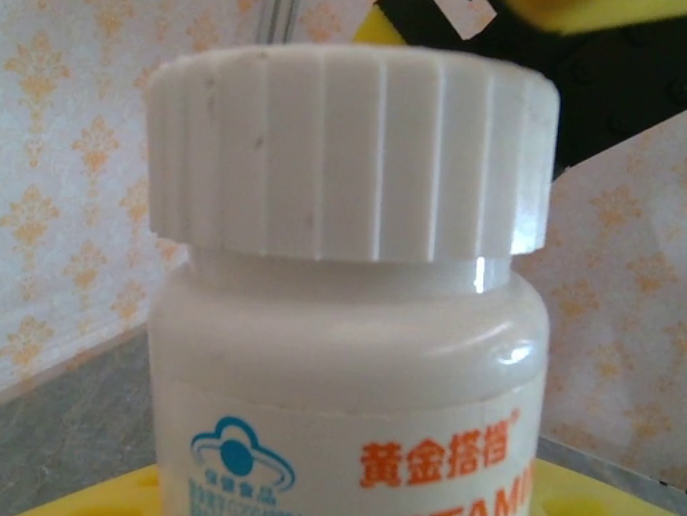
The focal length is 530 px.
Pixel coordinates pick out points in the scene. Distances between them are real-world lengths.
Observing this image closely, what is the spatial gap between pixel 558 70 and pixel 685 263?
61.6 cm

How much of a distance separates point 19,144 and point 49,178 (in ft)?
0.144

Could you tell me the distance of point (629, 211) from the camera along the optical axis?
63.7 cm

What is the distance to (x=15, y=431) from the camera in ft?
1.404

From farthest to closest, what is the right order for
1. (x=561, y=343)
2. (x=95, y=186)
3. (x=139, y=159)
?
(x=561, y=343) → (x=139, y=159) → (x=95, y=186)

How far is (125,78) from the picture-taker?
0.511 meters

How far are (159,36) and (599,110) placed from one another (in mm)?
514

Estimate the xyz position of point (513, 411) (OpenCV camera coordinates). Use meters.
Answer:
(0.017, 0.016, 0.052)

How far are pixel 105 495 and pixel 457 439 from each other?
51mm

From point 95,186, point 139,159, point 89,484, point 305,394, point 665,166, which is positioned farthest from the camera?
point 665,166

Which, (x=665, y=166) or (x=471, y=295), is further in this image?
(x=665, y=166)

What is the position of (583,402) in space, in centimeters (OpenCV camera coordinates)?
(32.3, 19.4, 69.6)

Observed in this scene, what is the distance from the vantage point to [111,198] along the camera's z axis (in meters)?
0.543

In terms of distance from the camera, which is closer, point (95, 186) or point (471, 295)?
point (471, 295)

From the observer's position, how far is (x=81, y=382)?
0.512 m

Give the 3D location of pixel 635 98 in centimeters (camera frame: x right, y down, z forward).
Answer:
(6.8, -3.7, 12.3)

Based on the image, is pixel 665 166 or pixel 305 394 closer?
pixel 305 394

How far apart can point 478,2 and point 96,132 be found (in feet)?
1.510

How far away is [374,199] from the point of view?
4.2cm

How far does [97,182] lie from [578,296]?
0.581 meters

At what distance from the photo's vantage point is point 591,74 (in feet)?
0.413

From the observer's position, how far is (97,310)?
1.887 ft

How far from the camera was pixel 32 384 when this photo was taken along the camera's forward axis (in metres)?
0.490
